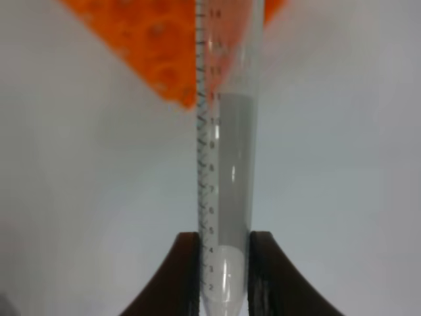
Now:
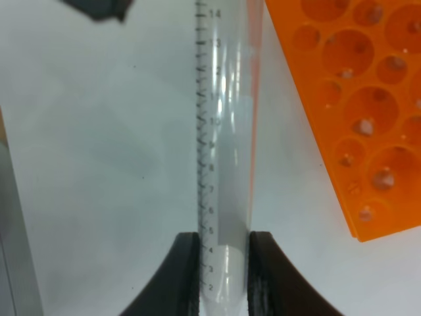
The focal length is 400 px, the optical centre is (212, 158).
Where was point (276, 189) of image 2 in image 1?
[125, 99]
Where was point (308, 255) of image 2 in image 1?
[169, 138]
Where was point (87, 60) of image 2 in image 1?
out of view
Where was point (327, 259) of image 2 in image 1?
[183, 135]
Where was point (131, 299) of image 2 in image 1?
[62, 244]
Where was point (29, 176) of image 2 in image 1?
out of view
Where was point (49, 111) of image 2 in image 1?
out of view
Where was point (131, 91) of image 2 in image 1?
out of view
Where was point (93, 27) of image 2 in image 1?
out of view
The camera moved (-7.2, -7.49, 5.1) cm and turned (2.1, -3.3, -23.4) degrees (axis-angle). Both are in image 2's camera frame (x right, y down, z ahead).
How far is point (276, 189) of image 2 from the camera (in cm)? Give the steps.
Same point in image 1: (125, 99)
Lens distortion: small
Corrected for the turn = (125, 99) rotated by (-2.1, 3.3, 23.4) degrees = (176, 89)
Disparity in x = 176 - 276 = -100 px
Pixels from centre = 176 - 212 = -36 px
Depth = (focal length * move right - pixels from centre * move ahead) / disparity = (400 * (-7.2) - (-36) * 5.1) / (-100) = (-2880 - (-183.6)) / (-100) = -2696.4 / (-100) = 27.0 cm
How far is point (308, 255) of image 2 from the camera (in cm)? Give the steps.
Same point in image 1: (169, 138)
Lens distortion: small
Corrected for the turn = (169, 138) rotated by (-2.1, 3.3, 23.4) degrees = (200, 142)
Disparity in y = 142 - 255 = -113 px
Pixels from centre = 142 - 158 = -16 px
Depth = (focal length * move down - pixels from centre * move ahead) / disparity = (400 * (-7.49) - (-16) * 5.1) / (-113) = (-2996 - (-81.6)) / (-113) = -2914.4 / (-113) = 25.8 cm
